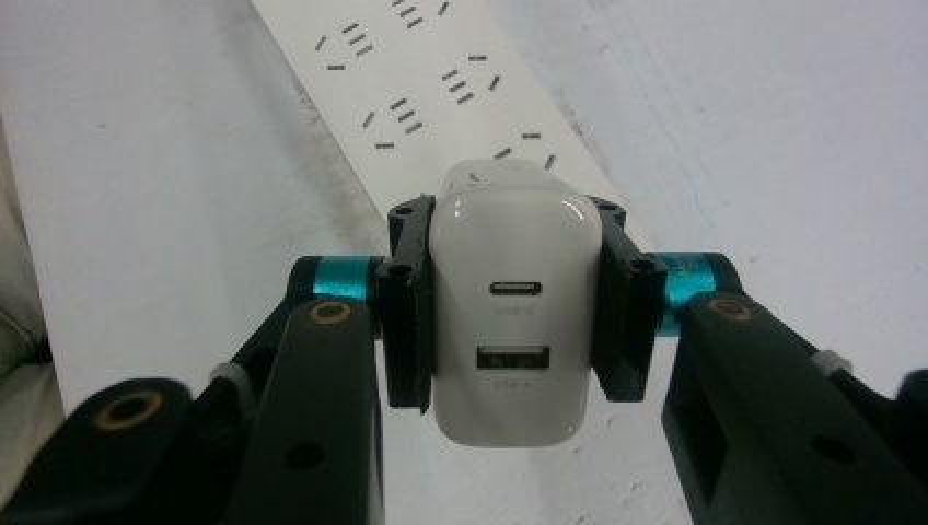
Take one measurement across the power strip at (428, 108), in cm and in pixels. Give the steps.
True span ~ 8.5 cm
Edges: (351, 163), (514, 48)
Apparent span = sqrt((514 - 351)**2 + (163 - 48)**2) = 199 px
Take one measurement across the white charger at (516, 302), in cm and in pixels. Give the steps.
True span ~ 3.1 cm
Edges: (436, 302), (594, 302)
Apparent span = 594 - 436 = 158 px
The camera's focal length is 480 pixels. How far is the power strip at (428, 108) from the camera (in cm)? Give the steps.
Distance = focal length * true span / apparent span = 480 * 8.5 / 199 = 20.5 cm
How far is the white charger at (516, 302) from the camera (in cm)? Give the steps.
Distance = focal length * true span / apparent span = 480 * 3.1 / 158 = 9.4 cm
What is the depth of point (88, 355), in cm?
21.2
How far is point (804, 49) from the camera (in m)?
0.236
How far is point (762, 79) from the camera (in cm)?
23.3
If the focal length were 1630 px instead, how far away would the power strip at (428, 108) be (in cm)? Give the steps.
Distance = focal length * true span / apparent span = 1630 * 8.5 / 199 = 69.6 cm
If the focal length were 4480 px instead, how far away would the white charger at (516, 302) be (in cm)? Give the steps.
Distance = focal length * true span / apparent span = 4480 * 3.1 / 158 = 87.9 cm
